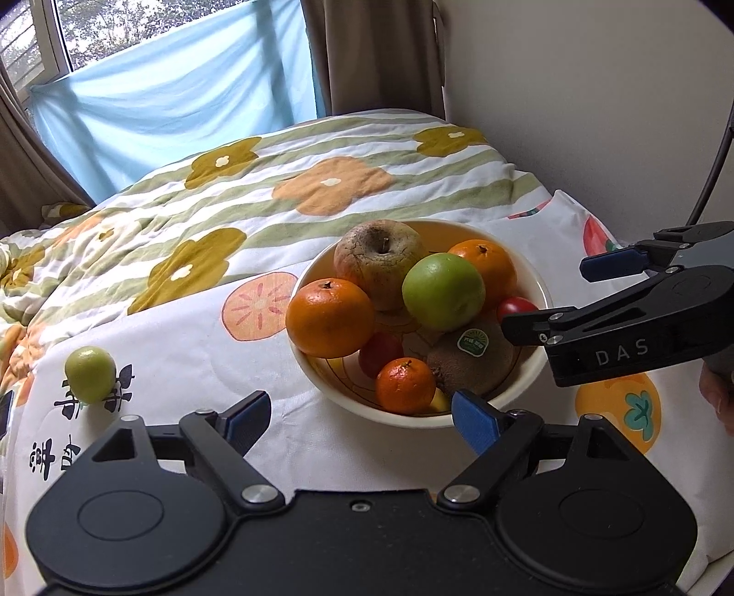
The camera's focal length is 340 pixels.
To get to the orange at (330, 315), must the green apple at (442, 288) move right or left in the picture?

Left

Does the orange at (330, 315) have a width larger than 4.2 cm? (Y/N)

Y

Is the green apple at (442, 288) narrow enough for a parallel gripper with a 9 cm stroke? (Y/N)

Y

